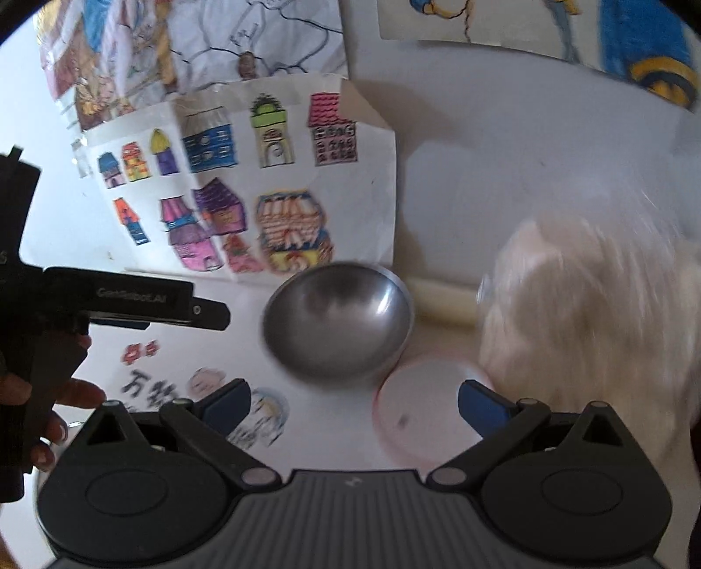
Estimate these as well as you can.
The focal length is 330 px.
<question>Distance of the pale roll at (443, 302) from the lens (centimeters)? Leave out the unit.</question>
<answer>29.3</answer>
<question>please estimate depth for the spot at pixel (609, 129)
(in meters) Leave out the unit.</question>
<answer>0.155</answer>
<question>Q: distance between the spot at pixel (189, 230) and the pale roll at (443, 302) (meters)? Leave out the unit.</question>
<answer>0.291</answer>
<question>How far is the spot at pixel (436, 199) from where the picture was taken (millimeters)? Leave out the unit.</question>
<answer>247</answer>
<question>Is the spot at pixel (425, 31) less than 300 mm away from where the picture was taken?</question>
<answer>Yes</answer>
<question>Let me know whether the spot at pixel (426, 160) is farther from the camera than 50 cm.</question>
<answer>No</answer>
